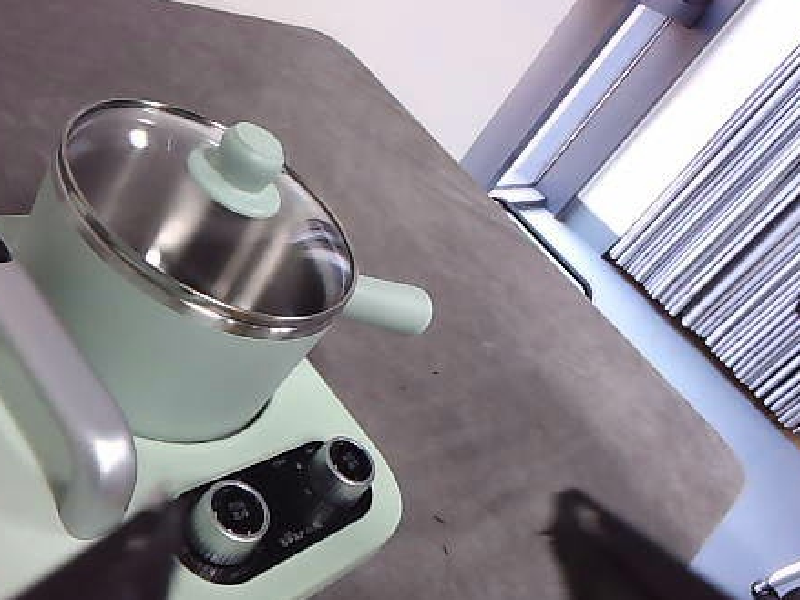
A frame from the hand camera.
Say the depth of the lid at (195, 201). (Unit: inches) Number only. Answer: 15.2
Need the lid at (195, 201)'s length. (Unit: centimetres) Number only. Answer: 15.5
